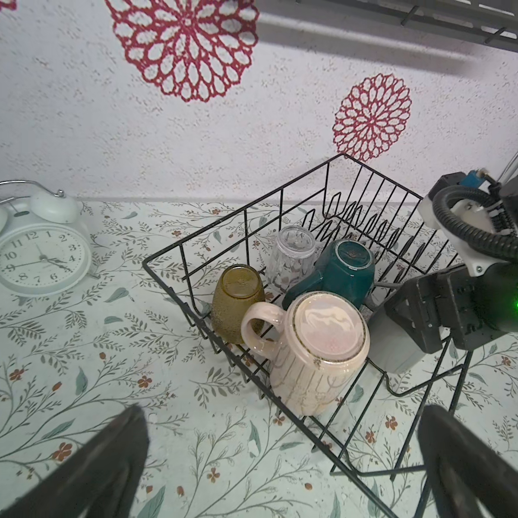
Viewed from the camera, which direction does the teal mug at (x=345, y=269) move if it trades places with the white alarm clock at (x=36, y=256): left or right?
Left
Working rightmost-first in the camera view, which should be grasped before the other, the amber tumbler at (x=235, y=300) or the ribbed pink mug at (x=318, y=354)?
The ribbed pink mug
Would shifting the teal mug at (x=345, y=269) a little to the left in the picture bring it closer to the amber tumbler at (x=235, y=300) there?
Yes
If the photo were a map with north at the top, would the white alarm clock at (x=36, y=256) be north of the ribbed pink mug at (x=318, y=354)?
Yes
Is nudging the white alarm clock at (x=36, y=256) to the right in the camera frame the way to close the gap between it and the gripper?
Yes
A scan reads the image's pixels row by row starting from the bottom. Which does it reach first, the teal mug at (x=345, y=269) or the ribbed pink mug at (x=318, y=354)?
The ribbed pink mug
